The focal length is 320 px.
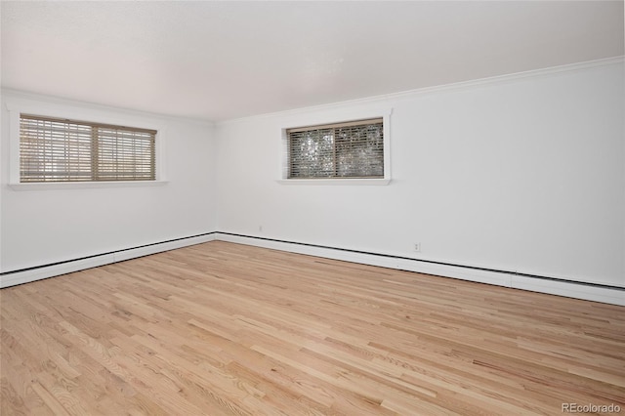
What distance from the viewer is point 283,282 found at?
12.5ft

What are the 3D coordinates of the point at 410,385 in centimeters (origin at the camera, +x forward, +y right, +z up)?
(188, 57, -104)

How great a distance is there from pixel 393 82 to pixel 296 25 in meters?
1.76

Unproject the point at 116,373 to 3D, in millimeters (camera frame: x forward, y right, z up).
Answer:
(2016, -1228, -1038)

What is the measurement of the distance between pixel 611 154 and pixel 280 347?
352cm

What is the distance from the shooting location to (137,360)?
2.16m

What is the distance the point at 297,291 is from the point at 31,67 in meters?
3.41

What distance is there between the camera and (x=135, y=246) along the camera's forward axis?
16.8 ft

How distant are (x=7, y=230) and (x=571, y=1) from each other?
5.77 meters

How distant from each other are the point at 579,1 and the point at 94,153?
5.57 metres

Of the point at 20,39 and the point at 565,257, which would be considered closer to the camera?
the point at 20,39

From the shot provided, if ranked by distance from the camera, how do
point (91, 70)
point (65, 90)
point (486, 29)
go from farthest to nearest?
1. point (65, 90)
2. point (91, 70)
3. point (486, 29)

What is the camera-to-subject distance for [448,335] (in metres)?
2.46

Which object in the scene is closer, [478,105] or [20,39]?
[20,39]

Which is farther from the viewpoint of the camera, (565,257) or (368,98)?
(368,98)

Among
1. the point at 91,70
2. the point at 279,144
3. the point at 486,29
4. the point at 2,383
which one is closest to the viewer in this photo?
the point at 2,383

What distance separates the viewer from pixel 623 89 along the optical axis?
2.99 meters

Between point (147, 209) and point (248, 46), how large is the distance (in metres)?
3.68

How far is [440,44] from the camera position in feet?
8.77

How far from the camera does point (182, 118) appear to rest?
570cm

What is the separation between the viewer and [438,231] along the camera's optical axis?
13.2 ft

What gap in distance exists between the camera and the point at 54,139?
13.9 feet

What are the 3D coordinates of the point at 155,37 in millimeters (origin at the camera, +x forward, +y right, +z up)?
(2451, -1195, 1300)
